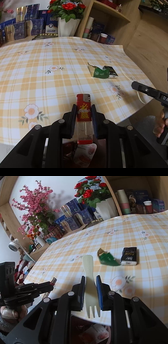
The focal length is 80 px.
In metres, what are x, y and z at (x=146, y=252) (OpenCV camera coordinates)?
(0.194, -0.023, 0.193)

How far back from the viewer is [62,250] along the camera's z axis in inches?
20.73

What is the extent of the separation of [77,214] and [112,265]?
76.2 cm

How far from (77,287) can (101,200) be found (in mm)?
549

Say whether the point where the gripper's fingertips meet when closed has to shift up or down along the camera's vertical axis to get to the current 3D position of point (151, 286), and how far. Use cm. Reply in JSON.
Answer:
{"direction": "down", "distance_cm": 2.8}

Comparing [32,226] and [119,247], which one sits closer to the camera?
[119,247]

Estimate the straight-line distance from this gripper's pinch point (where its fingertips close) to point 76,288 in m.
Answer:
0.04

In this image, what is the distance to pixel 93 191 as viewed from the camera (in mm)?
376

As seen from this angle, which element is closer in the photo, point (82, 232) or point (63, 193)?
point (82, 232)

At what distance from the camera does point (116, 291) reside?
17.1cm

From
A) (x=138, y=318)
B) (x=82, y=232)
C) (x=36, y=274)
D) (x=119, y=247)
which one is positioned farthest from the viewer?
(x=82, y=232)

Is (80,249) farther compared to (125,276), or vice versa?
(80,249)

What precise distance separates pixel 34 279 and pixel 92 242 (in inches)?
17.33

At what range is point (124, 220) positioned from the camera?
416 mm

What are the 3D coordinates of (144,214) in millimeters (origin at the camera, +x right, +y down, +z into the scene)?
(447, -348, 388)

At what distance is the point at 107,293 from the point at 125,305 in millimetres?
26

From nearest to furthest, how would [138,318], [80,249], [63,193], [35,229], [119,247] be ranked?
[138,318] → [119,247] → [80,249] → [63,193] → [35,229]

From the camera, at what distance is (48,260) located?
532mm

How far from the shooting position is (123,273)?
0.641 feet

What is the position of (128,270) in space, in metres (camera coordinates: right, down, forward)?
(0.122, 0.028, 0.193)

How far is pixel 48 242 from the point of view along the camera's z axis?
0.97 metres

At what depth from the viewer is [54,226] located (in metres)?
1.06

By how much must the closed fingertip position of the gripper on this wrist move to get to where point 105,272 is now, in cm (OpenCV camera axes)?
(5.3, 0.2, 10.0)

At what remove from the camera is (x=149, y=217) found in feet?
1.02

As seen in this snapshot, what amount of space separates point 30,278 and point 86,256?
567 mm

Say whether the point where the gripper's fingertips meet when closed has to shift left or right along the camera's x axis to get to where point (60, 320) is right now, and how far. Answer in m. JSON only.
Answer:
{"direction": "left", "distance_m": 0.031}

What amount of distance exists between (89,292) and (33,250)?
199.5 centimetres
